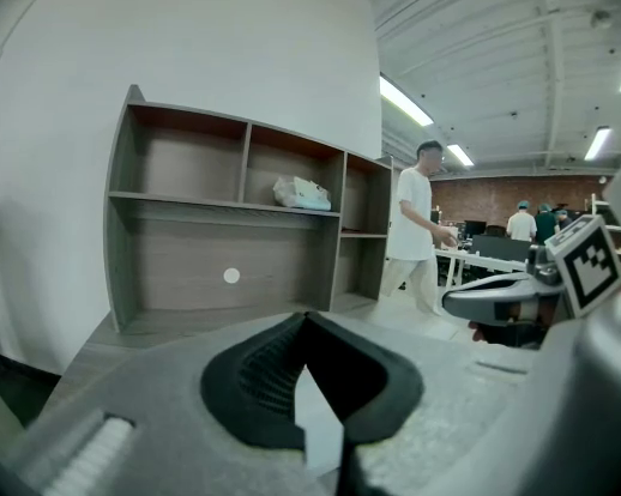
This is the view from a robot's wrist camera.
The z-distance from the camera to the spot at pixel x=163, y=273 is 44.9cm.
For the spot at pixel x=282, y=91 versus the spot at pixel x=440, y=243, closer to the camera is the spot at pixel x=282, y=91.
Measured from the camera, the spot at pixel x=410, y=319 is 59.0cm away.
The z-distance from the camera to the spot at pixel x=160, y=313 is 44.0cm.
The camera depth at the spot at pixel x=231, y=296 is 56.6cm.
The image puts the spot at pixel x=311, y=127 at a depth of 58.9cm.
